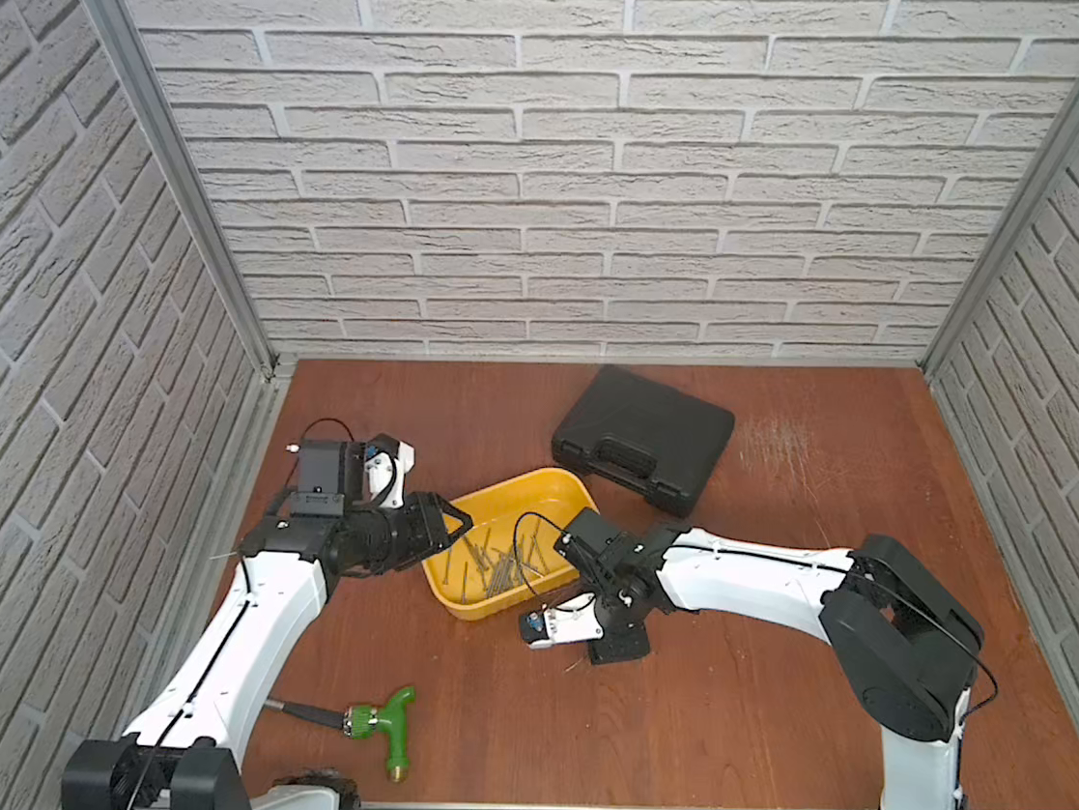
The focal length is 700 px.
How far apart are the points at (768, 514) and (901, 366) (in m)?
0.423
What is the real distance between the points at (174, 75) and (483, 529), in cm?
71.6
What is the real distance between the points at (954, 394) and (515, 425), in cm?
76.6
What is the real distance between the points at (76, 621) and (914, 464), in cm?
116.0
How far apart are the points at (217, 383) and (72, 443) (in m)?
0.350
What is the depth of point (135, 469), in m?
0.898
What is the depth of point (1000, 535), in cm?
108.0
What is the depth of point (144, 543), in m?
0.925
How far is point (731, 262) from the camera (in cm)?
111.4
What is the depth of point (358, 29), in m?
0.846
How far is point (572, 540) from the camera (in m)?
0.755
